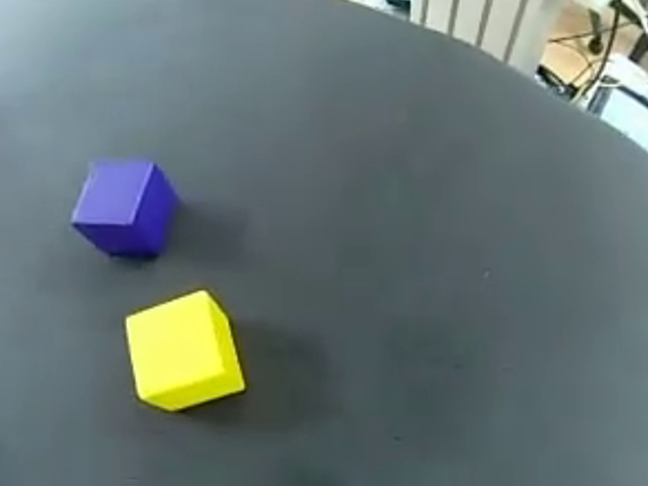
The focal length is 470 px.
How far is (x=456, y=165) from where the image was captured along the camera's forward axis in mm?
206

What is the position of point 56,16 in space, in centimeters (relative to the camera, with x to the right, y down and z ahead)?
(-21.3, -20.3, 31.0)

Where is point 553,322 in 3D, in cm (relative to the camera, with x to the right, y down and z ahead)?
(9.3, 2.8, 17.1)

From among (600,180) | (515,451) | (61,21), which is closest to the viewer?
(515,451)

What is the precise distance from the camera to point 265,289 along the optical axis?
18.4 cm

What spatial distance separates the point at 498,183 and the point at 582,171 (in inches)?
1.89

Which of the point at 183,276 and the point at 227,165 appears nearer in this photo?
the point at 183,276

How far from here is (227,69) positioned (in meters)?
0.25

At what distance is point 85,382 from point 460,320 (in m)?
0.15

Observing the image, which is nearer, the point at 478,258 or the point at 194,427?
the point at 194,427

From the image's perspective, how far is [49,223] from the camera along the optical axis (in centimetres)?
21.0

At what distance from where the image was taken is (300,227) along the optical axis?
19.6 cm

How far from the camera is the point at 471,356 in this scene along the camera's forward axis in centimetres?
16.7

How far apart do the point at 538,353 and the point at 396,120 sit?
124 millimetres

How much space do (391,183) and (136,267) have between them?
0.382 ft

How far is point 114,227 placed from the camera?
17.2 cm

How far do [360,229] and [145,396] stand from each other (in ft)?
0.35

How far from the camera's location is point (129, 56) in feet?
0.87

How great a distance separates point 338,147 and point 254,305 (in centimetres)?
8.3

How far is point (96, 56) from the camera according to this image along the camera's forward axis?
0.886 ft

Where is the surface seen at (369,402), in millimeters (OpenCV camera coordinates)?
(17, 57, 161)

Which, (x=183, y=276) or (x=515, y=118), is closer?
(x=183, y=276)

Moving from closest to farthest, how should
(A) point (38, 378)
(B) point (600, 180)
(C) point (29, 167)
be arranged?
(A) point (38, 378) < (B) point (600, 180) < (C) point (29, 167)
